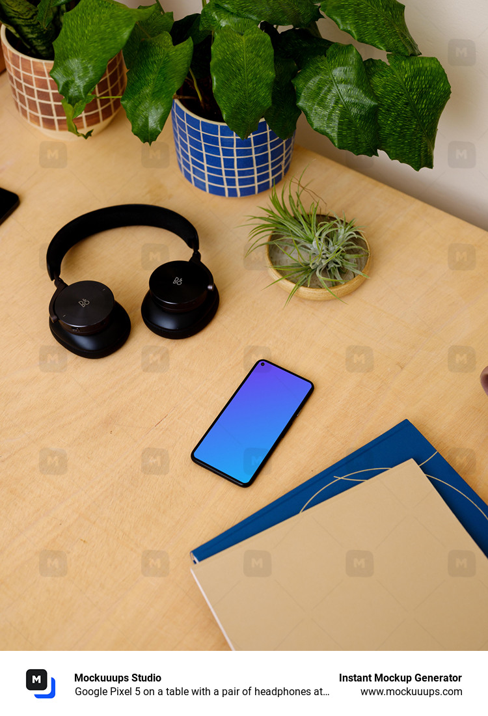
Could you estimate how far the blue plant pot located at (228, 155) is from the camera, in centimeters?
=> 92.0 centimeters
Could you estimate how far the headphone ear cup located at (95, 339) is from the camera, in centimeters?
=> 85.4 centimeters
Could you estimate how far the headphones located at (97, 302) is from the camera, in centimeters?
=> 84.5 centimeters
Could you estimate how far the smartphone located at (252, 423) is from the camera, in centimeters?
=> 83.4 centimeters
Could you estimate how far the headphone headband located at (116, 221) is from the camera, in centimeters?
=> 94.5 centimeters
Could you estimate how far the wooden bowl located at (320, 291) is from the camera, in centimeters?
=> 88.8 centimeters
